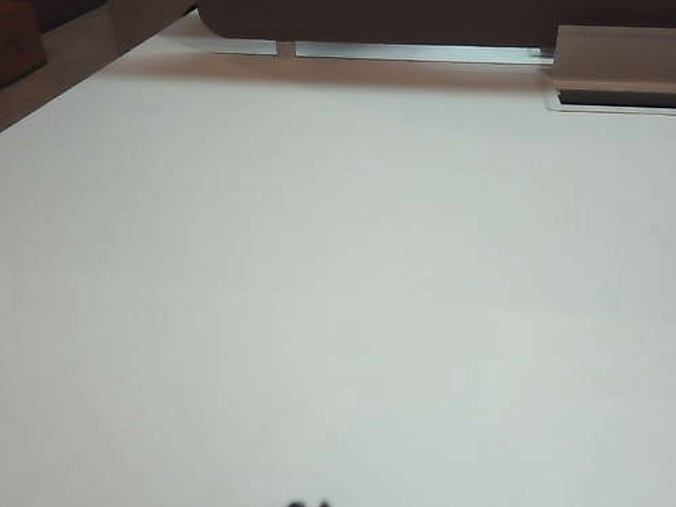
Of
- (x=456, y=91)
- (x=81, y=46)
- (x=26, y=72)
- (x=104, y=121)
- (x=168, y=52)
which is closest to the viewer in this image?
(x=104, y=121)

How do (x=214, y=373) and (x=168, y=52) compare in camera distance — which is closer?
(x=214, y=373)

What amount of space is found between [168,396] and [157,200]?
209mm

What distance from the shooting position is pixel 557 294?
0.353 meters

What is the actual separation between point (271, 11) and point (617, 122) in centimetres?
41.5

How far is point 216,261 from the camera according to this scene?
0.394 m

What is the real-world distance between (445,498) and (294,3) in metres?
0.635

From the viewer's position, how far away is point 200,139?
56.3 centimetres

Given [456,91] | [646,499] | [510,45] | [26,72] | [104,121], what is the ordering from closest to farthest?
[646,499]
[104,121]
[456,91]
[510,45]
[26,72]

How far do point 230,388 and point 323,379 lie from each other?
0.045 metres

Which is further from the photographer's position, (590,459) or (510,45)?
(510,45)

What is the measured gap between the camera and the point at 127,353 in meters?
0.324

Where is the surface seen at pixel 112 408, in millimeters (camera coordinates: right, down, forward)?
(-105, 73, 291)

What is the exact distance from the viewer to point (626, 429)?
0.267m

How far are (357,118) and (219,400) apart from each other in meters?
0.374

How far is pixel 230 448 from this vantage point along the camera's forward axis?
26.9 centimetres

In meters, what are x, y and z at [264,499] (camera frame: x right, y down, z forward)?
(-0.030, 0.099, 0.246)

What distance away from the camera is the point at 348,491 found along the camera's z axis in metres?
0.247

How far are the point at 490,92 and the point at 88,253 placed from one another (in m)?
0.440

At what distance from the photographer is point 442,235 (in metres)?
0.413

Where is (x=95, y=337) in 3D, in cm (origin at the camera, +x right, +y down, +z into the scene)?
(-13.0, 4.5, 33.6)

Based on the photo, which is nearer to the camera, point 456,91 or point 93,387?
point 93,387

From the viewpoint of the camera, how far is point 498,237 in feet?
1.341
